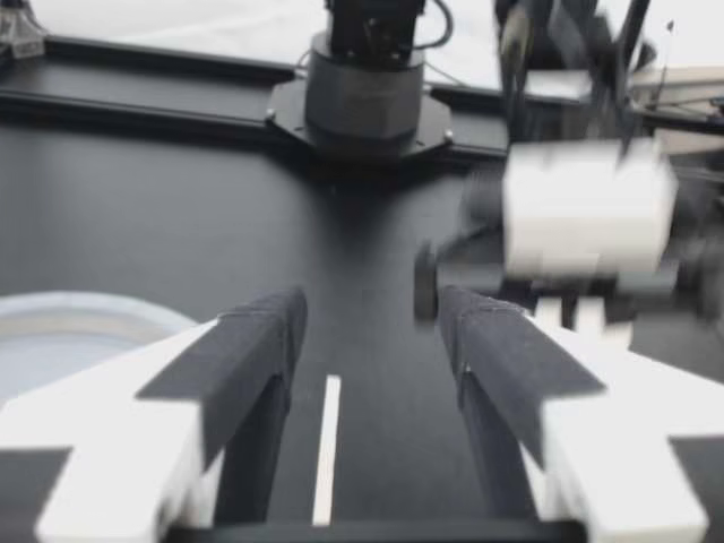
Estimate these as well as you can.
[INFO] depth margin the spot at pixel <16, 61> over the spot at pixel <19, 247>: 0.27 m
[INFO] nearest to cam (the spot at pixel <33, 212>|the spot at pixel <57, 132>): the spot at pixel <33, 212>
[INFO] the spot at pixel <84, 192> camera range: 0.63 m
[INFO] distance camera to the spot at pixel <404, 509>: 0.41 m
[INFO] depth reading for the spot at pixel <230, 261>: 0.58 m
